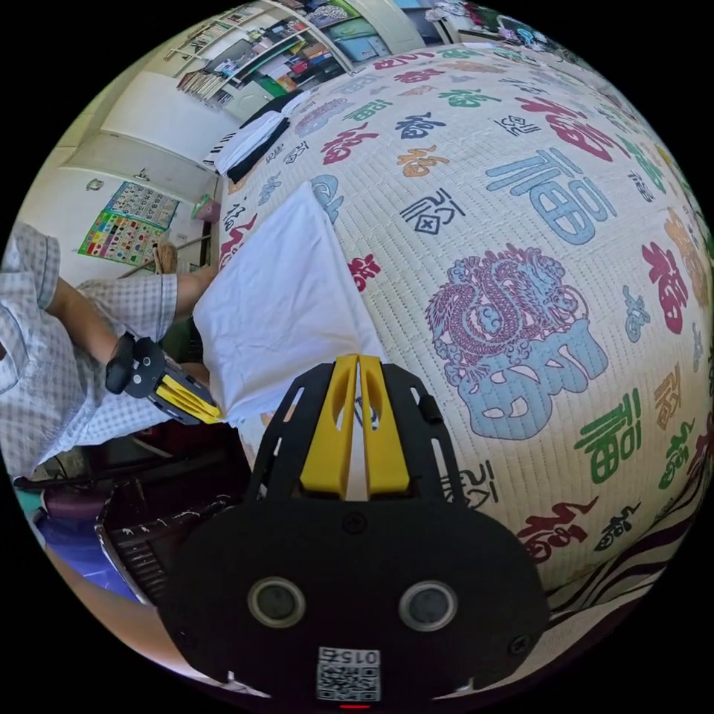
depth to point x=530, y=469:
15 cm
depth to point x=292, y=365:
28 cm
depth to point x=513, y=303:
16 cm
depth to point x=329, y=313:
25 cm
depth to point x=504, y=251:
16 cm
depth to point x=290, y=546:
4 cm
